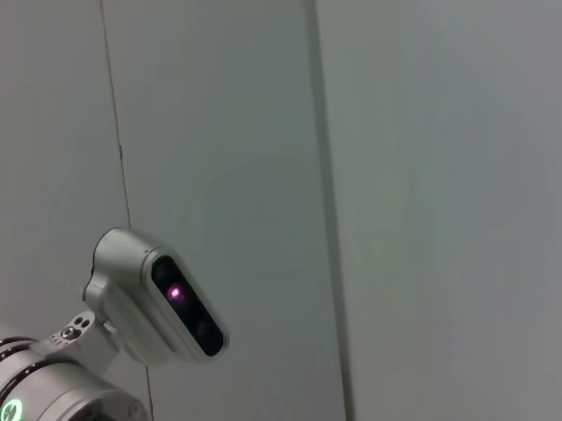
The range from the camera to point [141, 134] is 131 centimeters.
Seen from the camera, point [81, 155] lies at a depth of 131 centimeters.
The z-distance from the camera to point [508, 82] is 64 centimeters.
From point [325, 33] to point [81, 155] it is 51 centimeters.
